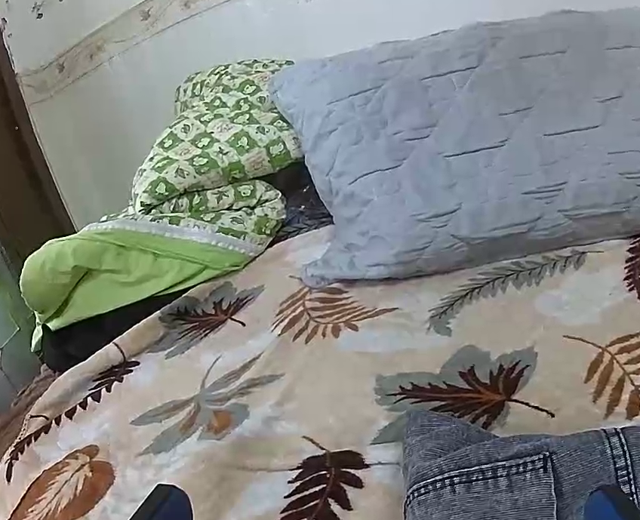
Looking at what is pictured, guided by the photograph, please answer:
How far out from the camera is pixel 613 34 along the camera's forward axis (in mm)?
537

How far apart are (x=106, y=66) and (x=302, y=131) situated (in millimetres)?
717

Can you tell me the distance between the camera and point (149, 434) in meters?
0.44

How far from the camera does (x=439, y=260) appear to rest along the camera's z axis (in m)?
0.55

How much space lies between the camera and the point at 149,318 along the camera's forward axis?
1.987ft

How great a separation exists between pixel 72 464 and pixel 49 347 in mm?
272

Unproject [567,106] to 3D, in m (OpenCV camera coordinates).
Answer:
(0.318, -0.224, 0.537)

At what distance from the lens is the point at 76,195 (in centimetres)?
118.8

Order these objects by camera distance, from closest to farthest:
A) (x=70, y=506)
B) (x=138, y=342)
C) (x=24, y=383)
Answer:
(x=70, y=506) < (x=138, y=342) < (x=24, y=383)

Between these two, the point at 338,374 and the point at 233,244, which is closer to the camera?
the point at 338,374

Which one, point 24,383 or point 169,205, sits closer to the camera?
point 169,205

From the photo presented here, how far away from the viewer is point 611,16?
1.796ft

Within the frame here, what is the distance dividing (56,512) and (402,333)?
0.41m

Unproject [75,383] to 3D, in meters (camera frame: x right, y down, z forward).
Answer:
(-0.329, 0.145, 0.539)

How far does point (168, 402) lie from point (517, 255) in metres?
0.45

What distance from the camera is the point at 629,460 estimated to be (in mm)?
199

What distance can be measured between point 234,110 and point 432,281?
45.9 cm

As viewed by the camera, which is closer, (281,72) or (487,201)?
(487,201)

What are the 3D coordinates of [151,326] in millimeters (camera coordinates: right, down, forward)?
(-233, 82, 605)

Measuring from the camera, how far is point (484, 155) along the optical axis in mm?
553

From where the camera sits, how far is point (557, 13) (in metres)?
0.58

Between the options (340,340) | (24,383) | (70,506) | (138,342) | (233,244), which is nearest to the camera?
(70,506)

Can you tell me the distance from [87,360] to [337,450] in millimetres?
395
